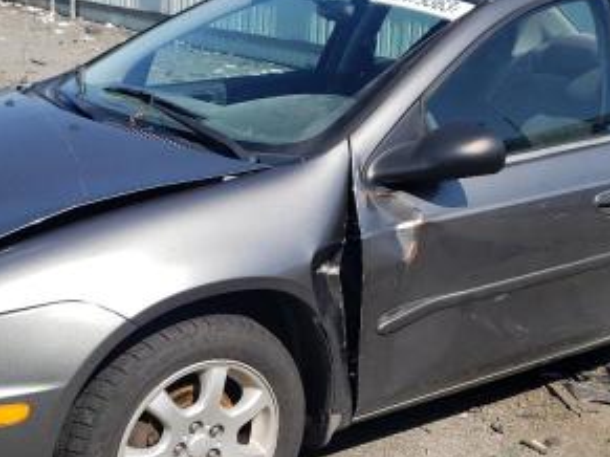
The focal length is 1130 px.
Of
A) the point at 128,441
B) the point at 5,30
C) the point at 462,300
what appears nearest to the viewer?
the point at 128,441

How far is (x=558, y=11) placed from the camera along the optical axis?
3824mm

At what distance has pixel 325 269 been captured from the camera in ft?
10.3

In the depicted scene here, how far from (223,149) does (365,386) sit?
82 cm

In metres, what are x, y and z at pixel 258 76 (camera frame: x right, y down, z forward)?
(-0.16, -0.54, 4.00)

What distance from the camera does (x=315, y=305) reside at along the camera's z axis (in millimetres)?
3142

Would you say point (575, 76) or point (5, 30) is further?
point (5, 30)

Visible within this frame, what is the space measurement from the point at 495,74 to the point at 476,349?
88 cm

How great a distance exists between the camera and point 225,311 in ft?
10.0

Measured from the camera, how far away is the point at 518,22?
12.1 ft

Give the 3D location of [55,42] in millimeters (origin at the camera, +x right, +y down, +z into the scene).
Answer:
(-3423, -2542, 15649)

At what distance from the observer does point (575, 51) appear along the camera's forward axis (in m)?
3.88

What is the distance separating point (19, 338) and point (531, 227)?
1.69m

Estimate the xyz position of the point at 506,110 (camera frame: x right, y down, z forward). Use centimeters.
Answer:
(65, -38, 363)

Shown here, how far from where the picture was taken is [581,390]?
4.48 meters

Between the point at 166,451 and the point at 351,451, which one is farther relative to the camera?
the point at 351,451

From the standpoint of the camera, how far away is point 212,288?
291 centimetres

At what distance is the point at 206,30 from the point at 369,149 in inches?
50.7

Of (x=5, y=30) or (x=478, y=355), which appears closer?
(x=478, y=355)

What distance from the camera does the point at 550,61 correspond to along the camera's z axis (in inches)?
149

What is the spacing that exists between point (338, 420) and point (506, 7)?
1443mm

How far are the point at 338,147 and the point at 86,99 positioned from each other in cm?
103

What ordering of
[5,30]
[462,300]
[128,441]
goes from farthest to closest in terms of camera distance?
[5,30]
[462,300]
[128,441]
